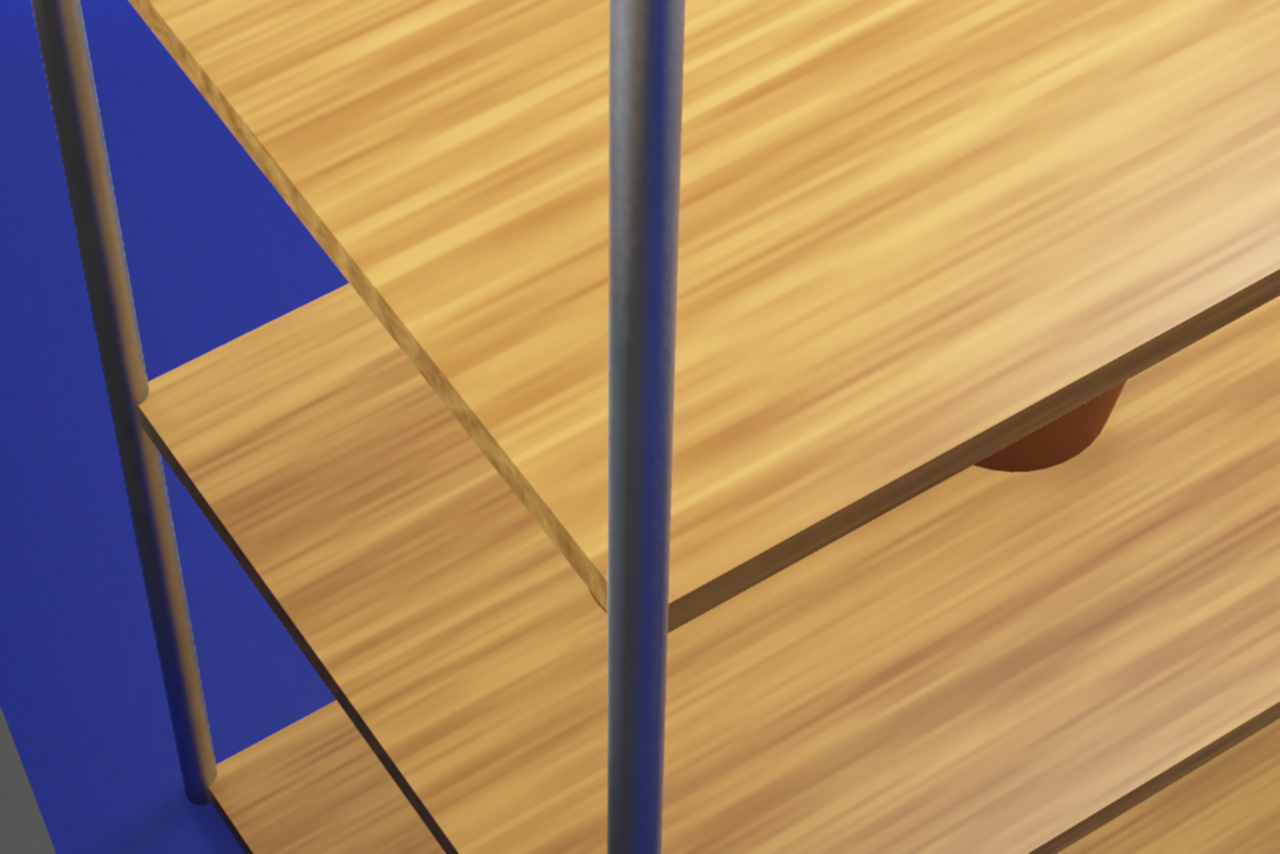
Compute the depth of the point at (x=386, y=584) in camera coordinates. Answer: 0.917 m
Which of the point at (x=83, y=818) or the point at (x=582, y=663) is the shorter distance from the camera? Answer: the point at (x=582, y=663)
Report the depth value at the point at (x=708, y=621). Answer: 0.911 m
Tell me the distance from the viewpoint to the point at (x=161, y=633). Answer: 1.047 m
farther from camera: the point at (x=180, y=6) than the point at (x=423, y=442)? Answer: no
